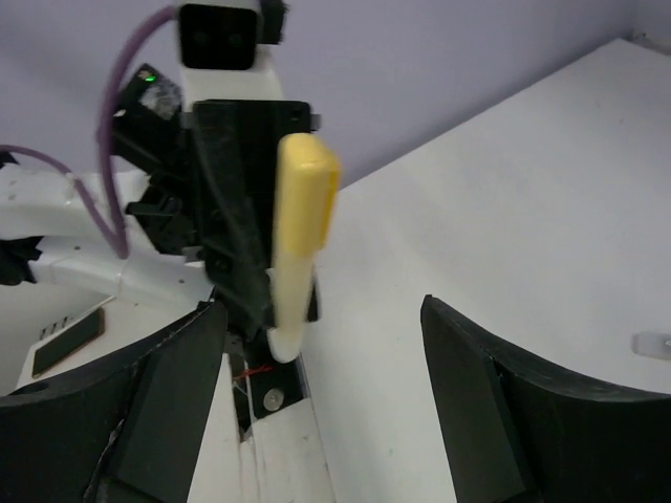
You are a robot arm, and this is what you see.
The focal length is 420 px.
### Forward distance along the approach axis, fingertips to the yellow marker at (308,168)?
approximately 0.033 metres

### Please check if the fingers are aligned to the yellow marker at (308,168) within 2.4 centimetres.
no

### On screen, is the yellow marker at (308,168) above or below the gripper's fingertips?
above

